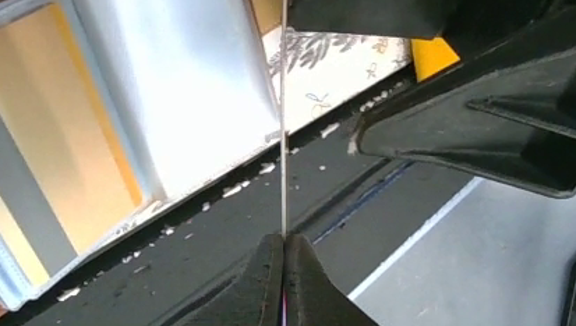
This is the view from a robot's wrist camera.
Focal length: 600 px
Seen from the camera, point (267,2) lies at a depth of 0.276 m.
From the camera's viewpoint, the closer of point (57,162) and point (382,165) is point (57,162).
From the look of it, point (126,231) is 0.255 m from the camera.
